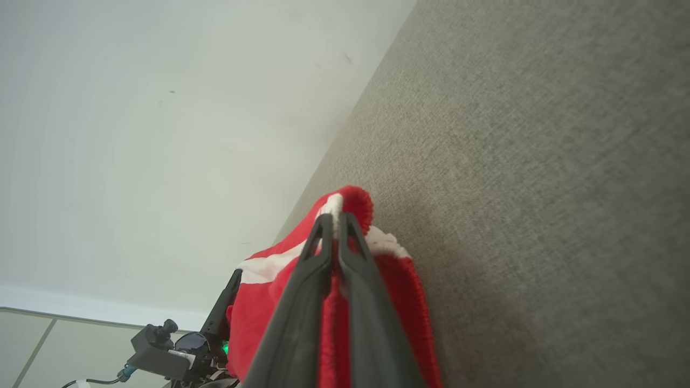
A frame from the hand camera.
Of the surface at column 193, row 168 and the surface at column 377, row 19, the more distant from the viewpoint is the surface at column 193, row 168.
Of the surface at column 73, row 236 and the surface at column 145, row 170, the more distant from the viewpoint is the surface at column 73, row 236.
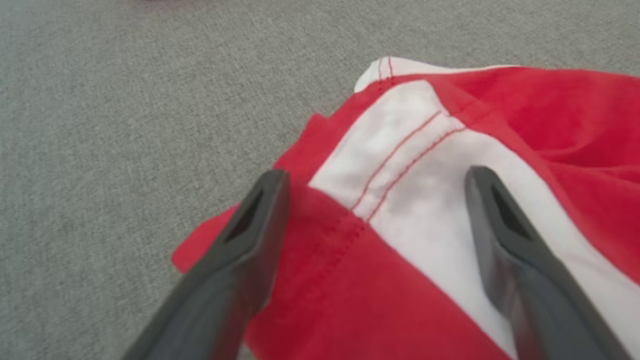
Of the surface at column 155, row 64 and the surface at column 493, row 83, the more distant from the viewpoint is the surface at column 155, row 64.
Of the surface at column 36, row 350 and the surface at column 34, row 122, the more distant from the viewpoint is the surface at column 34, row 122.
